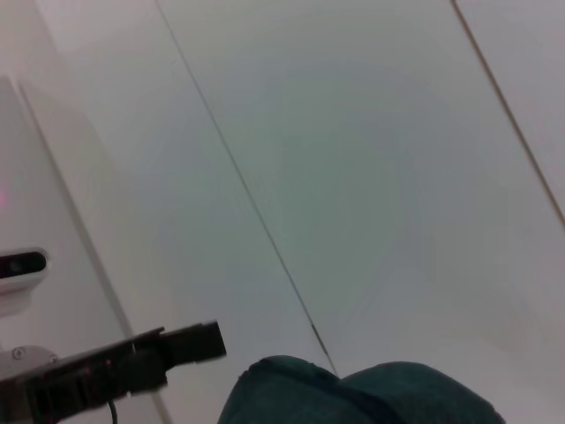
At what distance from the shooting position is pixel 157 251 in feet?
3.230

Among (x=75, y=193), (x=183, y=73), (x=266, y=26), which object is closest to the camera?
(x=266, y=26)

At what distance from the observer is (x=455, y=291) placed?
0.512m

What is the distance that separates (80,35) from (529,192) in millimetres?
802

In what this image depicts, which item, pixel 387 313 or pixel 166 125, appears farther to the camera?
pixel 166 125

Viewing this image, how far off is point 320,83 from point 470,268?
0.775ft

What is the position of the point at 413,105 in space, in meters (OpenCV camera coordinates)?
(0.112, -0.097, 0.480)

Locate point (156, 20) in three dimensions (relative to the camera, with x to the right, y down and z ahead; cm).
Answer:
(-18.1, -26.6, 74.2)

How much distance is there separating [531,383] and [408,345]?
13.1 centimetres

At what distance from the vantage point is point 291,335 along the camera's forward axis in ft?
2.422

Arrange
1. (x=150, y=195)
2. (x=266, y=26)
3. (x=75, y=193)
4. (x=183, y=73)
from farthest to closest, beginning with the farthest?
(x=75, y=193) → (x=150, y=195) → (x=183, y=73) → (x=266, y=26)

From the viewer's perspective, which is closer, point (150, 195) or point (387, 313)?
point (387, 313)

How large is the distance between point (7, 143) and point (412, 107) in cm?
117.9

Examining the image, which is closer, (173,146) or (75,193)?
(173,146)

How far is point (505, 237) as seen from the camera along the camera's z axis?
456 mm

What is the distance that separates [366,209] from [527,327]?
18.6 cm

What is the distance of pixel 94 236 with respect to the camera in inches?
49.29

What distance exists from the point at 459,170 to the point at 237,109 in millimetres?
307

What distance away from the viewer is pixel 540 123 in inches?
15.96

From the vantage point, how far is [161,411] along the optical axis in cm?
125.2

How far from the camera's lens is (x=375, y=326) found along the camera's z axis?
0.609 meters

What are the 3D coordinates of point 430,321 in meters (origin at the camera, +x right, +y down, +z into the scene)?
(0.145, 0.110, 0.547)

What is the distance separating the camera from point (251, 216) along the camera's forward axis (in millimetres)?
721
